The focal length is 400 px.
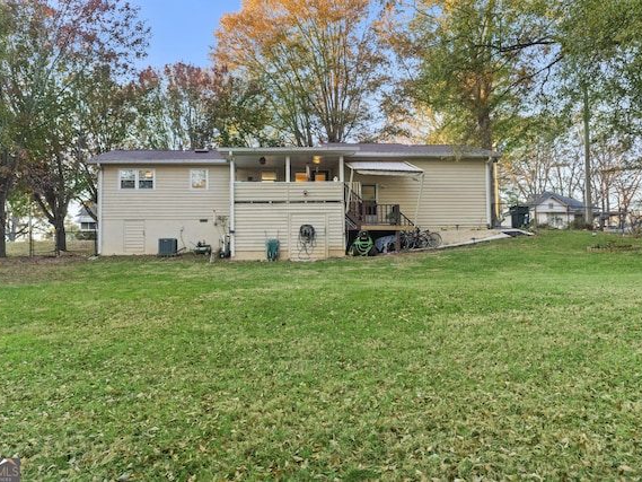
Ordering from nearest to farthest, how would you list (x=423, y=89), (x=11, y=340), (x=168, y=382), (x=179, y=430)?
(x=179, y=430)
(x=168, y=382)
(x=11, y=340)
(x=423, y=89)

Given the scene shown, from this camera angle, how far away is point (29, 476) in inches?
82.1

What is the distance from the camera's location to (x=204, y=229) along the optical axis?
16.3 metres

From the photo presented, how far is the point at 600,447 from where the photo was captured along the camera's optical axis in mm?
2320

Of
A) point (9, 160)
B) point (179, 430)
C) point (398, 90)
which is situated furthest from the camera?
point (398, 90)

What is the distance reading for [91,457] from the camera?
2249 mm

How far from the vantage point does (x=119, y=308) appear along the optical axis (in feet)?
19.8

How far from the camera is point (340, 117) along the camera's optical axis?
907 inches

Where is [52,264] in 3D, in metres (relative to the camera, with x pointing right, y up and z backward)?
(-8.64, -0.76, -12.72)

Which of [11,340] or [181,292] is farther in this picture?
[181,292]

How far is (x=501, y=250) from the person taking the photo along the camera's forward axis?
13.0m

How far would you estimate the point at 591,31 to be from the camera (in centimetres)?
666

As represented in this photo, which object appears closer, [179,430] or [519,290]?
[179,430]

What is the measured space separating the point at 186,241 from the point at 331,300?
37.2 ft

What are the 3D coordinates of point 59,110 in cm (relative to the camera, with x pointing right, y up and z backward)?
(-1065, 532, -1609)

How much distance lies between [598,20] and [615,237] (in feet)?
37.9

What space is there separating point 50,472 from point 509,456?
98.1 inches

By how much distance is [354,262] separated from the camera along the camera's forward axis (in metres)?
12.0

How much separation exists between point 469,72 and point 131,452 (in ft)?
34.4

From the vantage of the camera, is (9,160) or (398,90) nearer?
(9,160)

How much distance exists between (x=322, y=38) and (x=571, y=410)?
73.9ft

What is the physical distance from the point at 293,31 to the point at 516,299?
20258 mm

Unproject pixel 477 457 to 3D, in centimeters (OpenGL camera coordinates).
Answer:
(86, -119, -225)
